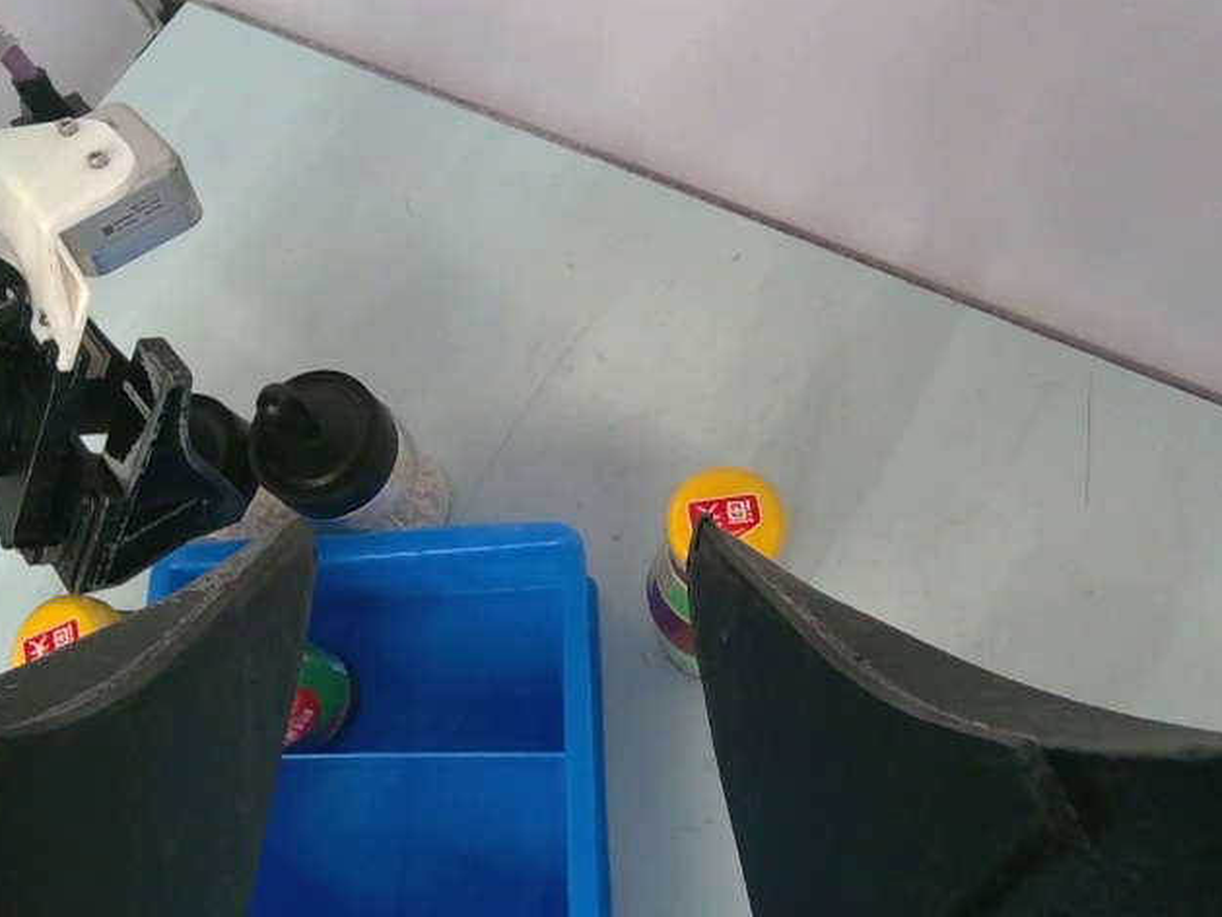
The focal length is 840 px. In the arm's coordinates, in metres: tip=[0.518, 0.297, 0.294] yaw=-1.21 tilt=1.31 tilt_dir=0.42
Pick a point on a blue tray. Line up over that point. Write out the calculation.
Blue tray: pixel (440, 818)
Where the gripper would land: (628, 712)
Offset right in the image ≈ -0.090 m
Offset up in the image ≈ -0.047 m
Image right, in the arm's axes = (cos(yaw), sin(yaw)) = (cos(-1.21), sin(-1.21)) = (0.353, -0.936)
Image up, in the arm's axes = (-sin(yaw), cos(yaw)) = (0.936, 0.353)
Move = offset right × image right + offset up × image up = -0.090 × (0.353, -0.936) + (-0.047) × (0.936, 0.353) = (-0.076, 0.068) m
New position = tip + move = (0.518, 0.297) + (-0.076, 0.068) = (0.442, 0.365) m
Distance to move = √((-0.076)² + 0.068²) = 0.102 m
Lined up before moving (within 0.02 m)? 0.102 ≥ 0.02, so no
